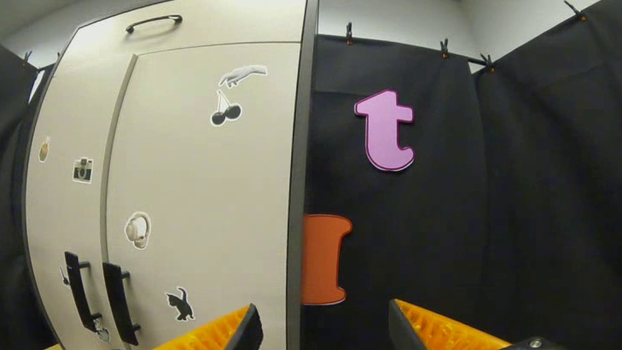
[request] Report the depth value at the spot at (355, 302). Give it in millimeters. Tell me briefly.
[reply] The spot at (355, 302) sits 814 millimeters from the camera.
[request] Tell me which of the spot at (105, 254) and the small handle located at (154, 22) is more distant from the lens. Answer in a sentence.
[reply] From the camera's viewpoint, the farther of the spot at (105, 254) and the small handle located at (154, 22) is the small handle located at (154, 22).
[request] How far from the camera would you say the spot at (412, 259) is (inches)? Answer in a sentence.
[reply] Along the camera's viewing axis, the spot at (412, 259) is 33.3 inches out.
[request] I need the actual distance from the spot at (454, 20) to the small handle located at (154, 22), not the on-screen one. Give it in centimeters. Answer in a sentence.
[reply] The small handle located at (154, 22) lies at a distance from the spot at (454, 20) of about 233.2 centimeters.
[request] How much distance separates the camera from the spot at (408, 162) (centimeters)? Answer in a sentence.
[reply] The distance between the lens and the spot at (408, 162) is 89.5 centimeters.
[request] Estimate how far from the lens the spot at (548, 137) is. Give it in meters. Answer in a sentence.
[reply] The distance between the lens and the spot at (548, 137) is 0.613 meters.
